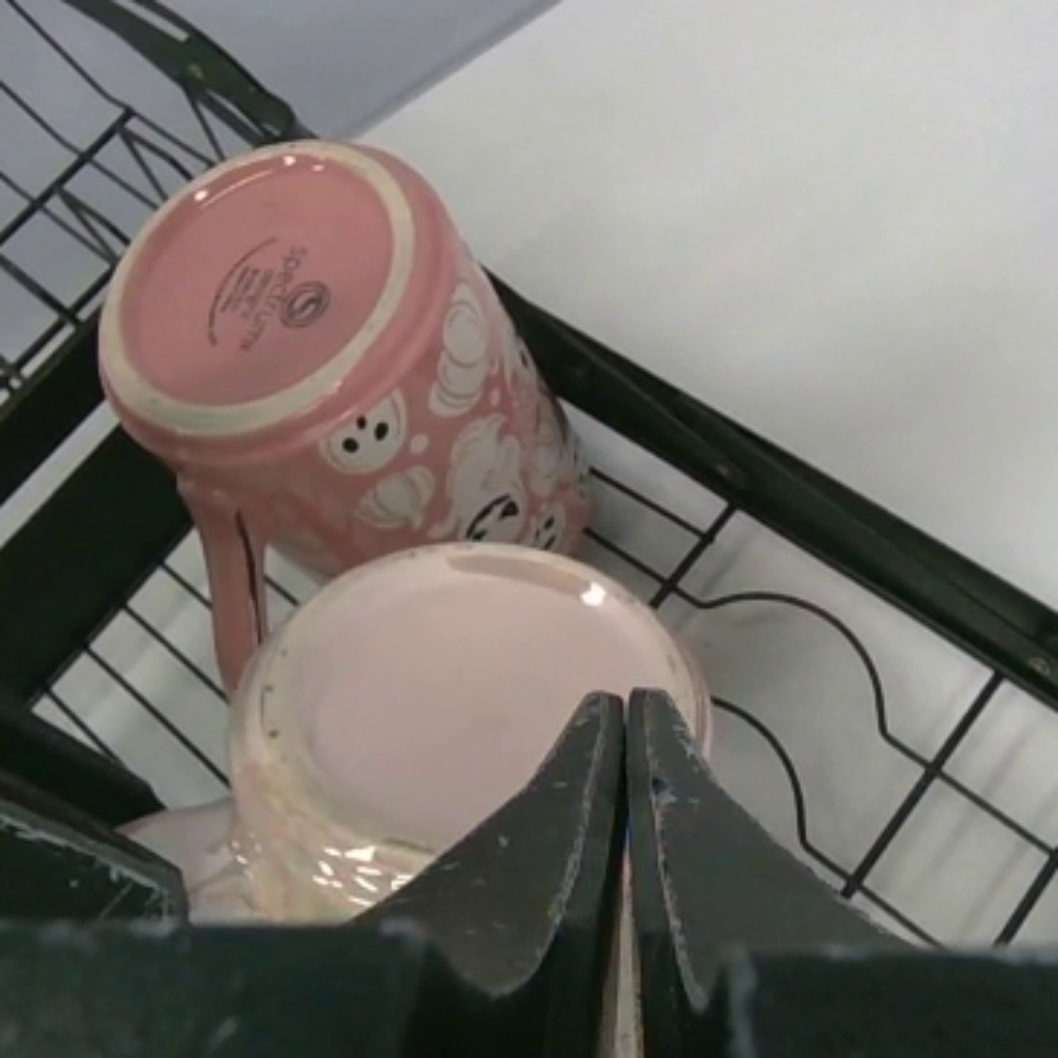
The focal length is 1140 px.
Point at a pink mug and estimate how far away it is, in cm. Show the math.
Location: (311, 346)
Opposite edges: (160, 454), (502, 310)
Span in the image = sqrt((502 - 160)^2 + (454 - 310)^2) = 371 px
True span ≈ 8.1 cm
Depth = focal length * true span / span in the image = 1140 * 8.1 / 371 = 24.9 cm
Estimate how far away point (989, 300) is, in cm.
36.9
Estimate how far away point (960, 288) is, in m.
0.373
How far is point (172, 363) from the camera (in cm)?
24.3
